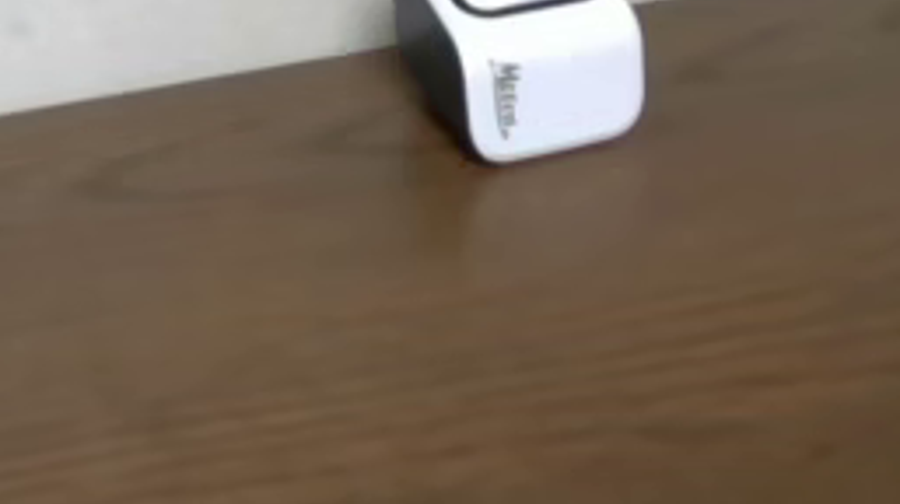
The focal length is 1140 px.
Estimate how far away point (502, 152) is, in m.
0.51
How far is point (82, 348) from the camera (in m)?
0.42
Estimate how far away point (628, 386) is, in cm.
38.2
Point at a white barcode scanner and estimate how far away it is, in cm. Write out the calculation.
Pixel: (513, 22)
Opposite edges: (404, 48), (627, 3)
Size in pixels = sqrt((627 - 404)^2 + (48 - 3)^2) = 227 px
Real size: about 10.7 cm
Distance from the camera = focal length * real size / size in pixels = 1140 * 10.7 / 227 = 53.7 cm
